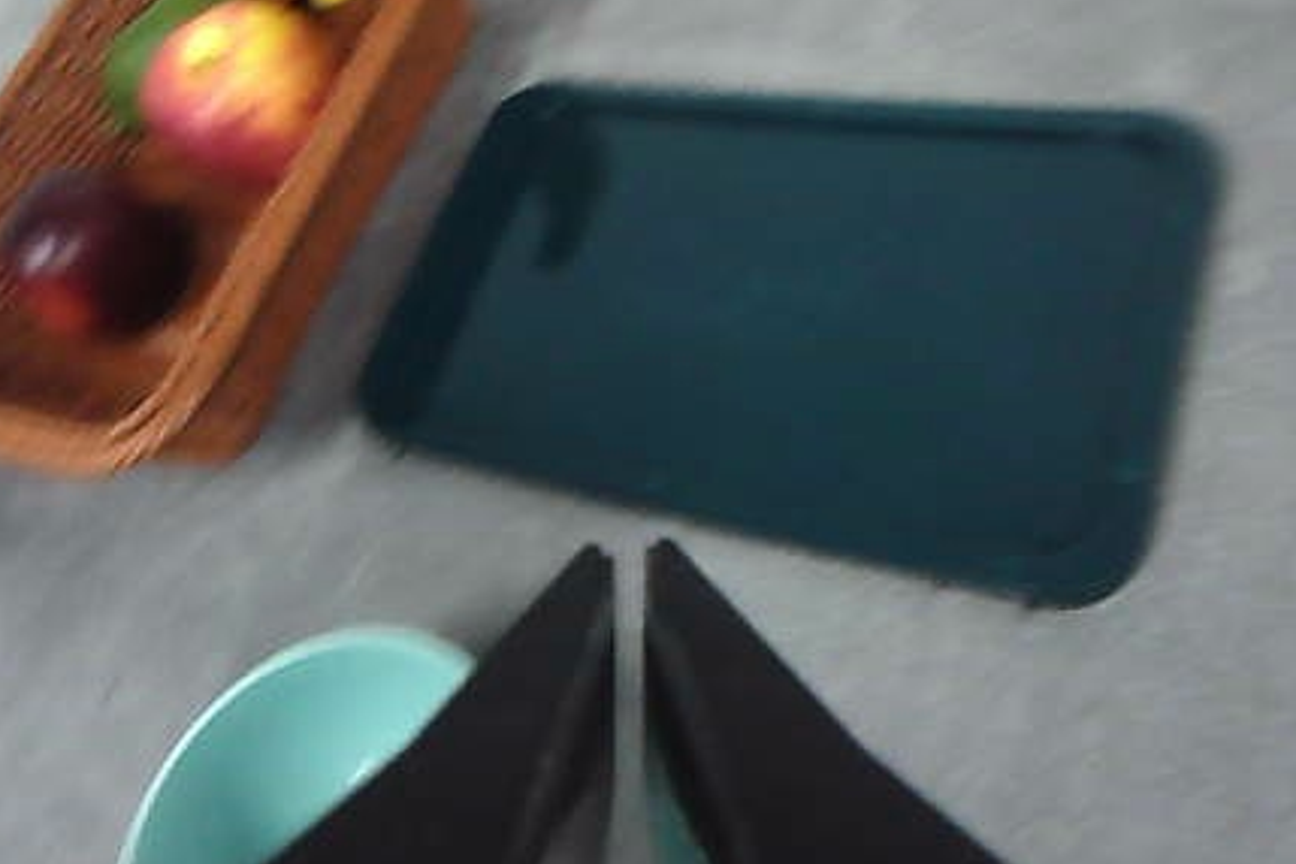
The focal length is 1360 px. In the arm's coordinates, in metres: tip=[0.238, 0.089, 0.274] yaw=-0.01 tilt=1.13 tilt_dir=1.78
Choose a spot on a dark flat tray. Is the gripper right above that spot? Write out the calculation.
Dark flat tray: pixel (811, 327)
Spot straight below the gripper: below the picture
Error right in the picture ≈ -0.039 m
Error up in the picture ≈ 0.208 m
Picture right, in the arm's axes = (cos(yaw), sin(yaw)) = (cos(-0.01), sin(-0.01)) = (1.000, -0.010)
Picture up, in the arm's axes = (-sin(yaw), cos(yaw)) = (0.010, 1.000)
Move = error right × picture right + error up × picture up = -0.039 × (1.000, -0.010) + 0.208 × (0.010, 1.000) = (-0.037, 0.208) m
Goal = tip + move = (0.238, 0.089) + (-0.037, 0.208) = (0.201, 0.297) m
Length of the move = √((-0.037)² + 0.208²) = 0.211 m
Lined up (within 0.02 m)? 0.211 ≥ 0.02, so no
